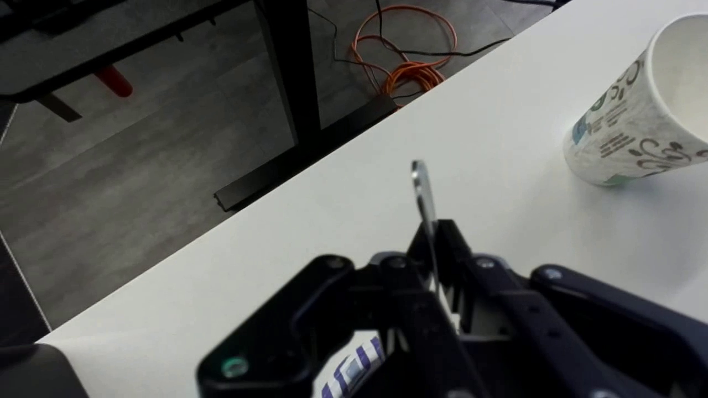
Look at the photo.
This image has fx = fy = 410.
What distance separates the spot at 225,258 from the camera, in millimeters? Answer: Roughly 301 millimeters.
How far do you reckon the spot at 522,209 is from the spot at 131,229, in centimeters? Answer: Around 118.5 centimeters.
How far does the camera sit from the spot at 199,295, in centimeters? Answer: I'd estimate 29.4 centimeters.
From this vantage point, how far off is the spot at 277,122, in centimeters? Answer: 128.4 centimeters or so.
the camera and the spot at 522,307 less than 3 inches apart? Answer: Nope
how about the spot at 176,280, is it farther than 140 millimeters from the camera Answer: Yep
